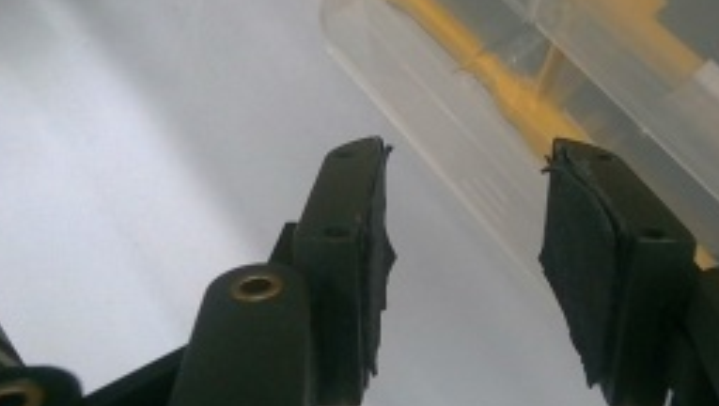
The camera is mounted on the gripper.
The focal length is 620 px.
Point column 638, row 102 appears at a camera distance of 195mm.
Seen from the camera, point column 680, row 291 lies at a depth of 73mm.
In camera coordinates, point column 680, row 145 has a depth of 190mm.
